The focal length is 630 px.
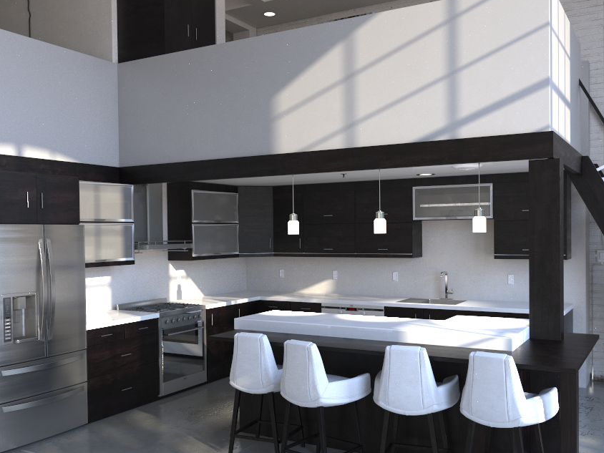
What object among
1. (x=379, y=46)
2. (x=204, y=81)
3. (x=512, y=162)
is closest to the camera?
(x=379, y=46)

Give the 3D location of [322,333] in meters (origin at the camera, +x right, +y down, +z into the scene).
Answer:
(0.16, 0.83, 4.92)

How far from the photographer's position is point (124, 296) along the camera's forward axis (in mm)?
6856

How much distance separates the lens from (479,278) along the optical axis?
23.6ft

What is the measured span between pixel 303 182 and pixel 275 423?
3772 mm

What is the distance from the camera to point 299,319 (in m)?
5.22

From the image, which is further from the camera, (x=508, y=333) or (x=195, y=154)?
(x=195, y=154)

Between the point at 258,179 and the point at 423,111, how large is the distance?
2.57 m

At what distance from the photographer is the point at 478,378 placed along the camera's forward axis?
3.78 meters

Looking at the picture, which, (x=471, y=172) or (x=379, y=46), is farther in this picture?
(x=471, y=172)

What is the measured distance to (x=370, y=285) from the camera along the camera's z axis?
788cm

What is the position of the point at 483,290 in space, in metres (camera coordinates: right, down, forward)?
(2.06, 0.72, 7.17)

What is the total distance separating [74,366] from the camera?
5429 millimetres

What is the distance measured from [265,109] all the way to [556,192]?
105 inches

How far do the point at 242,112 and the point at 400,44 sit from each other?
163 cm

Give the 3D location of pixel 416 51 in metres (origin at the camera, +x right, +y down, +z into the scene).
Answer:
(0.93, -1.40, 5.15)

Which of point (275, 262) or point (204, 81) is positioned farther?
point (275, 262)

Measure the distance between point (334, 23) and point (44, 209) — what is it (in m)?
2.91

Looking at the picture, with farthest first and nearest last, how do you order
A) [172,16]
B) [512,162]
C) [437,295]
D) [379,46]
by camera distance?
1. [437,295]
2. [172,16]
3. [512,162]
4. [379,46]

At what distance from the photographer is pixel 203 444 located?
197 inches

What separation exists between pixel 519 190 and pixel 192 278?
3.96 meters

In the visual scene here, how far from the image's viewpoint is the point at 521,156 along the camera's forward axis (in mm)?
4704

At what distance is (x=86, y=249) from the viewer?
5.99 metres
